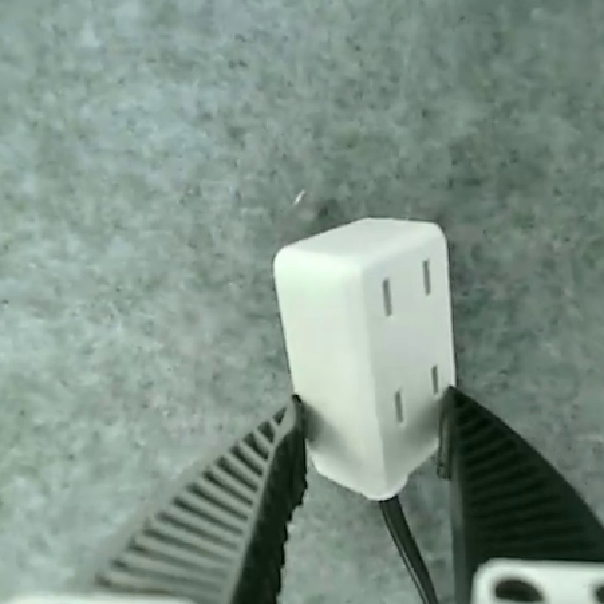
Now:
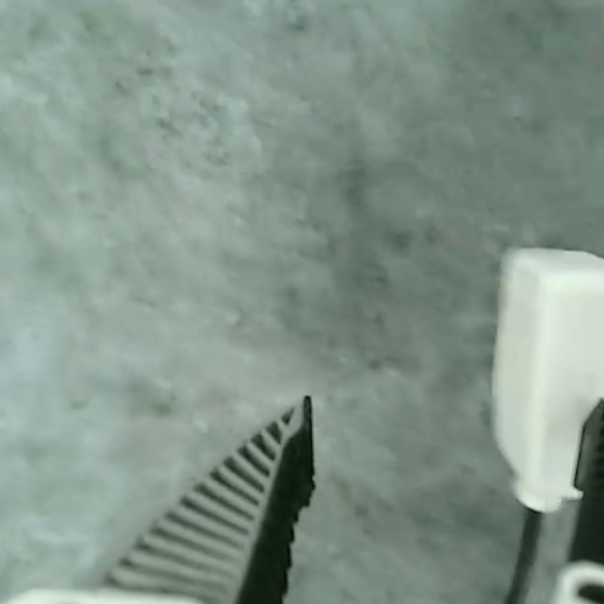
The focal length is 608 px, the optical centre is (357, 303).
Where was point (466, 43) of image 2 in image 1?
[566, 271]
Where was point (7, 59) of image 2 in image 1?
[117, 312]
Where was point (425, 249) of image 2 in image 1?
hidden
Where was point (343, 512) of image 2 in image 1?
out of view
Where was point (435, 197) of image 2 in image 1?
[530, 413]
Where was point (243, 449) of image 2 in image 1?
on the gripper
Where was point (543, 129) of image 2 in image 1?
out of view
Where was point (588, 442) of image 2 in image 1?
on the gripper
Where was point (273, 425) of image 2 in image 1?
on the gripper
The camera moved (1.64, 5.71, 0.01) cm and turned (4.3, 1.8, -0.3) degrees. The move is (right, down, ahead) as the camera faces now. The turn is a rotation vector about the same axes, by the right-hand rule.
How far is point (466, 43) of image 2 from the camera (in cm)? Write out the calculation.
In image 1: (566, 271)
Lens distortion: small
With the camera's turn undone = (566, 271) rotated by (-4.3, -1.8, 0.3) degrees = (545, 318)
Shift in y = 318 - 43 = 275 px
Pixels from centre = 318 - 303 = 15 px
Depth = (focal length * move down - pixels from centre * move ahead) / shift = (608 * 5.71 - 15 * 0.01) / 275 = (3471.68 - 0.15) / 275 = 3471.53 / 275 = 12.6 cm
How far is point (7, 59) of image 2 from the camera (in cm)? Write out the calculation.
In image 1: (117, 312)
Lens distortion: small
With the camera's turn undone = (117, 312) rotated by (-4.3, -1.8, 0.3) degrees = (93, 357)
Shift in y = 357 - 59 = 298 px
Pixels from centre = 357 - 303 = 54 px
Depth = (focal length * move down - pixels from centre * move ahead) / shift = (608 * 5.71 - 54 * 0.01) / 298 = (3471.68 - 0.54) / 298 = 3471.14 / 298 = 11.6 cm
